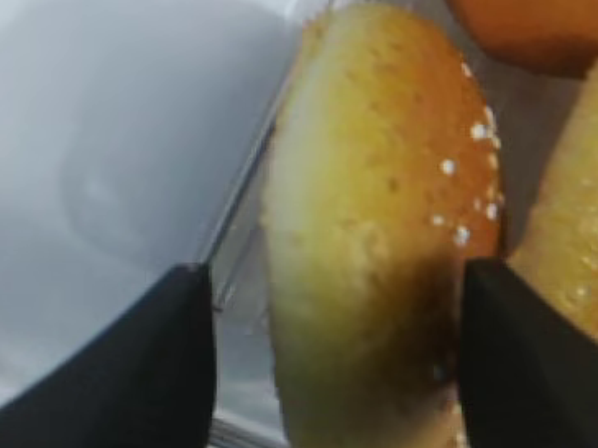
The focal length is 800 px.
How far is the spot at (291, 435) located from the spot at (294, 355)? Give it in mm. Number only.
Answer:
14
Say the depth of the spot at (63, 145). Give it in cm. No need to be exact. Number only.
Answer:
19
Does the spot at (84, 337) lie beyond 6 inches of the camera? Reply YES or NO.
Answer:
YES
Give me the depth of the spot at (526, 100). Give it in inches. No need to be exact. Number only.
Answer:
8
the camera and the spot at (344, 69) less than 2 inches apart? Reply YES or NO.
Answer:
NO
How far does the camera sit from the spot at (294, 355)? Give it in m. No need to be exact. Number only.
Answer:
0.12
